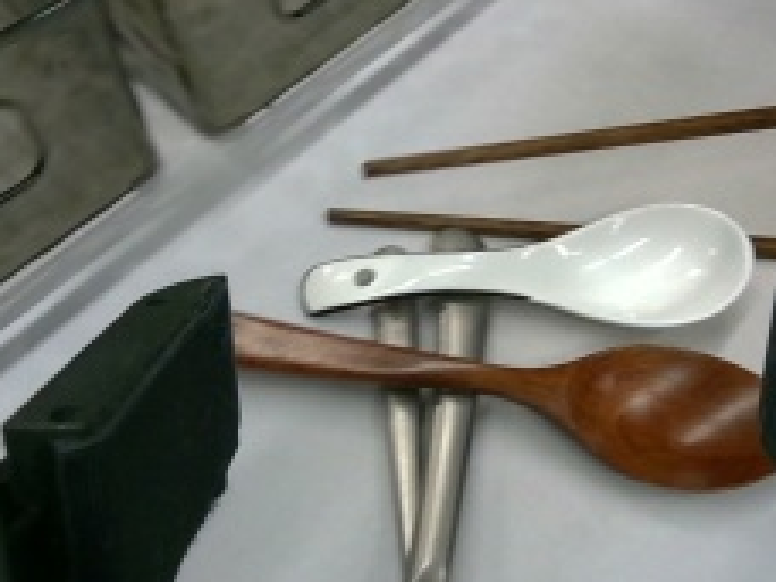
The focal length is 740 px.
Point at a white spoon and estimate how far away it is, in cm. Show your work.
Location: (651, 270)
Edges: (314, 265), (750, 265)
Size in the image = 750 - 314 = 436 px
Real size ~ 13.1 cm
Distance = focal length * real size / size in the image = 740 * 13.1 / 436 = 22.2 cm
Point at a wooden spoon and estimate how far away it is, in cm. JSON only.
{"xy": [655, 403], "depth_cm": 20.0}
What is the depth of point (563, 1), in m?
0.304
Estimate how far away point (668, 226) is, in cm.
23.3
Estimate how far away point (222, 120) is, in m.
0.251
